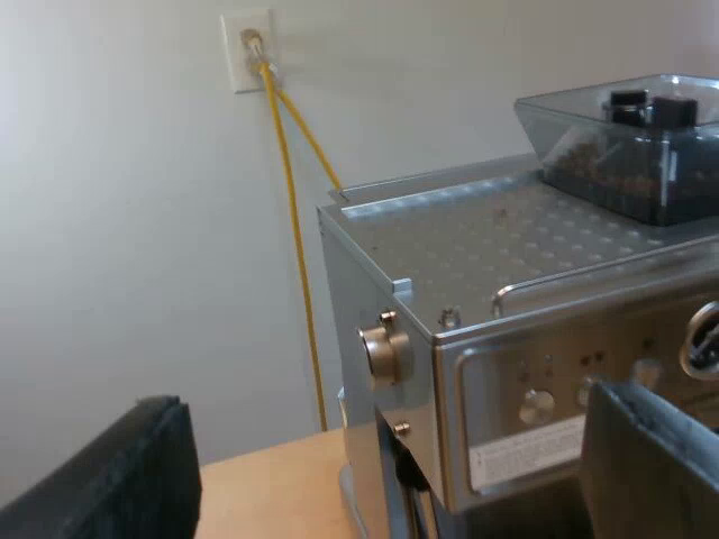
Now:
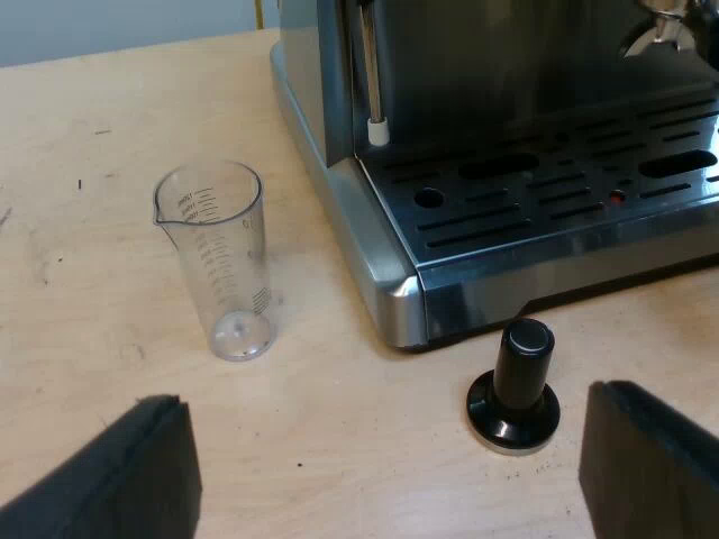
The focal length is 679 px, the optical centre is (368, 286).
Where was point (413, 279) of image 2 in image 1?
out of view
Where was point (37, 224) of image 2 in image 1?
out of view
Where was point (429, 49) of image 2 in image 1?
[481, 506]
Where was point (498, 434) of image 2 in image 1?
out of view
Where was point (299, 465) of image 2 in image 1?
out of view
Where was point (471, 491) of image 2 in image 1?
out of view
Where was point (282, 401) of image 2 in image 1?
out of view
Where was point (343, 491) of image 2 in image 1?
out of view
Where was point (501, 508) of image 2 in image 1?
out of view
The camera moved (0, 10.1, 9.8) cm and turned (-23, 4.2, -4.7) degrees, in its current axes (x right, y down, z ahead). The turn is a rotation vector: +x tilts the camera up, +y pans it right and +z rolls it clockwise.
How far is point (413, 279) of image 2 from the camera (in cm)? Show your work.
Match in image 1: out of view, so can't triangulate
Estimated depth ≈ 37.8 cm
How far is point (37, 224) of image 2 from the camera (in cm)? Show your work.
Match in image 1: out of view, so can't triangulate
Estimated depth ≈ 49.7 cm
